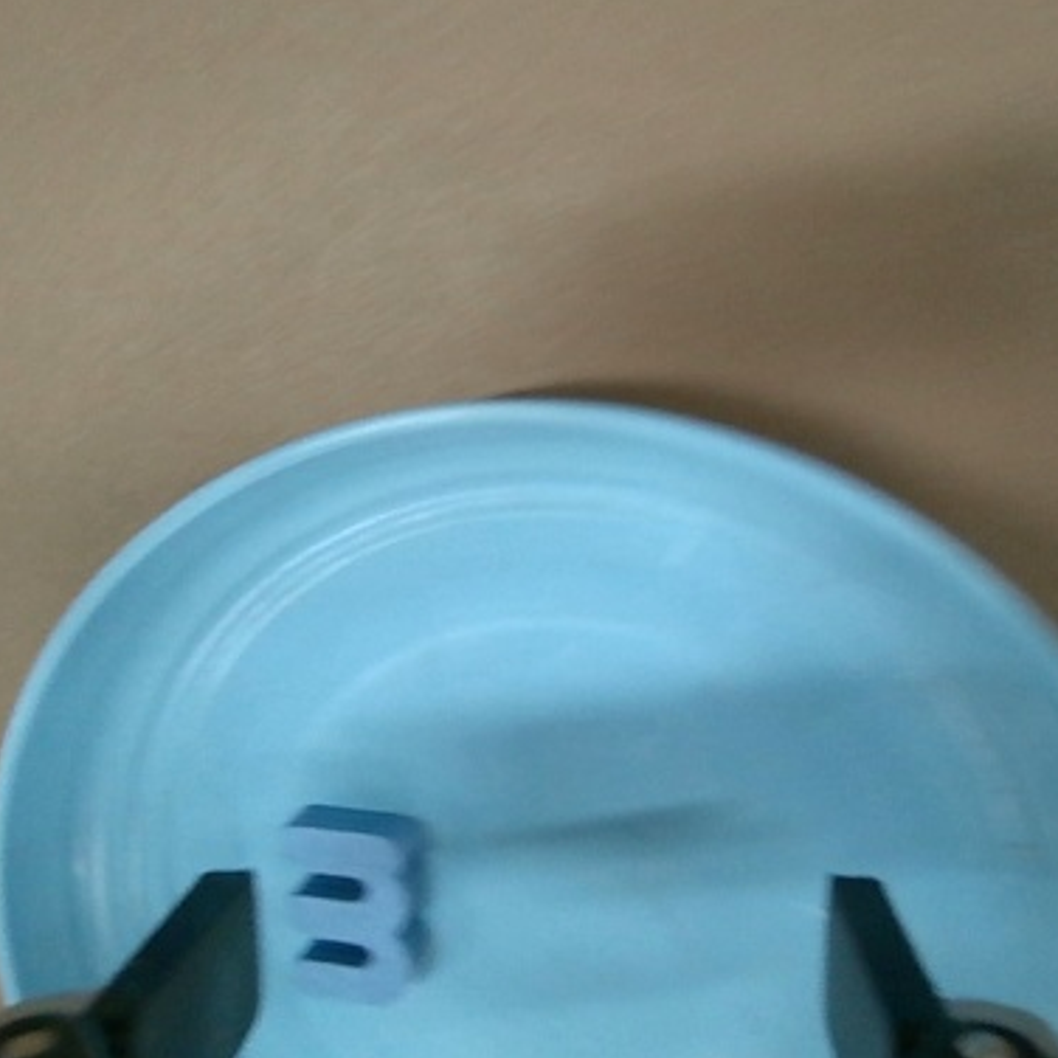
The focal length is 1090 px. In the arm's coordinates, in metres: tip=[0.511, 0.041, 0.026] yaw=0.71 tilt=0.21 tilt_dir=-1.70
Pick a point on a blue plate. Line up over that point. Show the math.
Blue plate: pixel (600, 555)
Going straight down, the gripper lands at: (576, 847)
Error right in the image ≈ 0.006 m
Error up in the image ≈ 0.054 m
Image right, in the arm's axes = (cos(yaw), sin(yaw)) = (cos(0.71), sin(0.71)) = (0.758, 0.652)
Image up, in the arm's axes = (-sin(yaw), cos(yaw)) = (-0.652, 0.758)
Move = error right · image right + error up · image up = 0.006 · (0.758, 0.652) + 0.054 · (-0.652, 0.758) = (-0.031, 0.045) m
New position = tip + move = (0.511, 0.041) + (-0.031, 0.045) = (0.480, 0.086) m
Length of the move = √((-0.031)² + 0.045²) = 0.055 m
Lined up before the move (within 0.02 m)? 0.055 ≥ 0.02, so no
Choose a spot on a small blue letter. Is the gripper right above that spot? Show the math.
Small blue letter: pixel (353, 901)
Going straight down, the gripper lands at: (576, 847)
Error right in the image ≈ -0.040 m
Error up in the image ≈ -0.010 m
Image right, in the arm's axes = (cos(yaw), sin(yaw)) = (cos(0.71), sin(0.71)) = (0.758, 0.652)
Image up, in the arm's axes = (-sin(yaw), cos(yaw)) = (-0.652, 0.758)
Move = error right · image right + error up · image up = -0.040 · (0.758, 0.652) + (-0.010) · (-0.652, 0.758) = (-0.024, -0.034) m
New position = tip + move = (0.511, 0.041) + (-0.024, -0.034) = (0.487, 0.007) m
Length of the move = √((-0.024)² + (-0.034)²) = 0.042 m
Lined up (within 0.02 m)? 0.042 ≥ 0.02, so no
